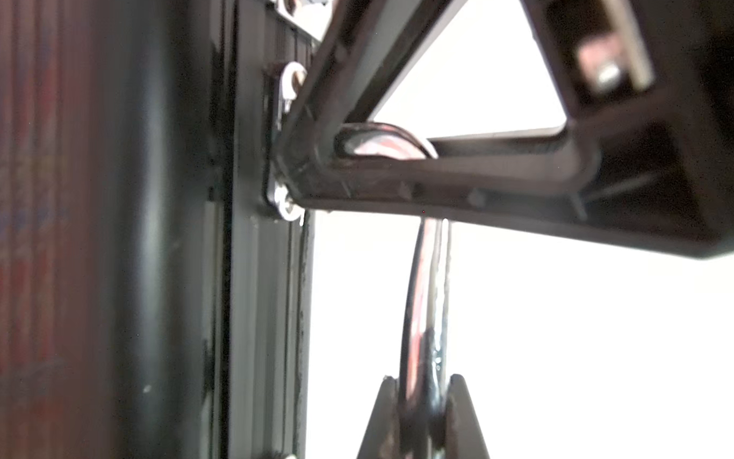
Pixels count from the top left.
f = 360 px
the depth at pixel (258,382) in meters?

0.119 m

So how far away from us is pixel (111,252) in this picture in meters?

0.081 m

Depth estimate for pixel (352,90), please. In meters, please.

0.078 m

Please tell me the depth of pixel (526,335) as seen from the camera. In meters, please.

0.184 m

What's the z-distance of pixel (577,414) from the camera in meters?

0.188 m

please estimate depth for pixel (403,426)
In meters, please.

0.083 m

